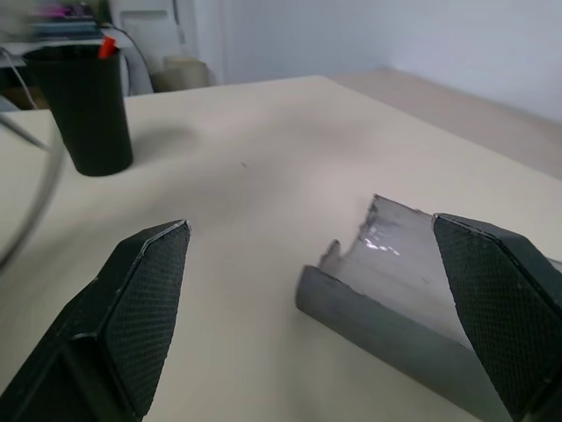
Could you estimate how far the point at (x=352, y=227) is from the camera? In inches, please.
12 inches or so.
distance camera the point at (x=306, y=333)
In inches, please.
I'd estimate 8 inches.
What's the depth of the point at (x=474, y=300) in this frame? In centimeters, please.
Its depth is about 8 centimeters.
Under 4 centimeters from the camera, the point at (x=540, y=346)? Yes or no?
No
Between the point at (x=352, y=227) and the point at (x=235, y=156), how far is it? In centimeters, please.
approx 17 centimeters
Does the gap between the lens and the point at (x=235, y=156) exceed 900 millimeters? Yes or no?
No
